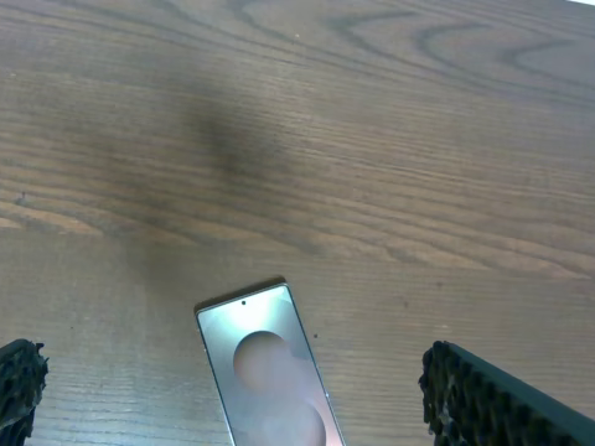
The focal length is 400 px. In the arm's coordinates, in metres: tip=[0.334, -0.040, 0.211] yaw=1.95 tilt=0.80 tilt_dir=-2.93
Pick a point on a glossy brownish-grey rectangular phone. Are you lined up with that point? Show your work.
Glossy brownish-grey rectangular phone: pixel (274, 395)
Spot straight below the gripper: (185, 362)
Error right in the picture ≈ 0.065 m
Error up in the picture ≈ -0.021 m
Picture right, in the arm's axes = (cos(yaw), sin(yaw)) = (cos(1.95), sin(1.95)) = (-0.370, 0.929)
Picture up, in the arm's axes = (-sin(yaw), cos(yaw)) = (-0.929, -0.370)
Move = error right × picture right + error up × picture up = 0.065 × (-0.370, 0.929) + (-0.021) × (-0.929, -0.370) = (-0.005, 0.068) m
New position = tip + move = (0.334, -0.040) + (-0.005, 0.068) = (0.329, 0.028) m
Distance to move = √((-0.005)² + 0.068²) = 0.068 m
Lined up (within 0.02 m)? 0.068 ≥ 0.02, so no
